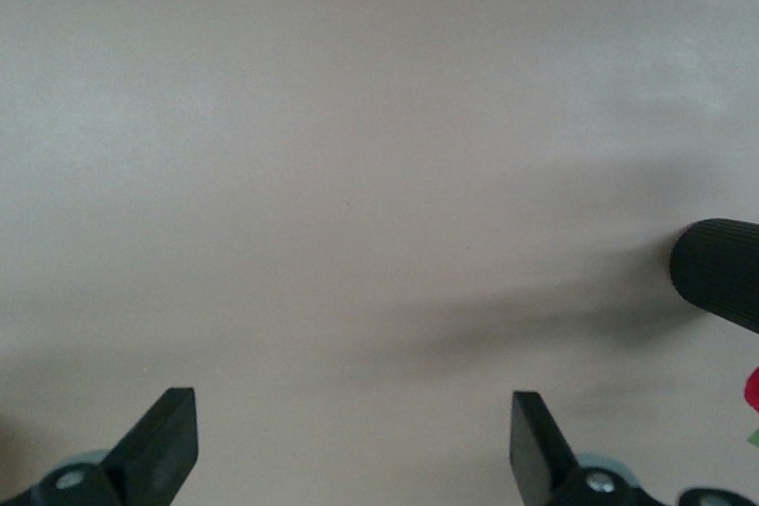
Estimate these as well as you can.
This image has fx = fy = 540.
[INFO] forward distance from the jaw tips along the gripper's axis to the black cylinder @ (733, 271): 29.4 centimeters
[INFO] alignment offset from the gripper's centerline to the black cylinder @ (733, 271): Right by 30.9 centimeters, down by 3.0 centimeters
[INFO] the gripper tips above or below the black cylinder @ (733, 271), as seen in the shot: Below
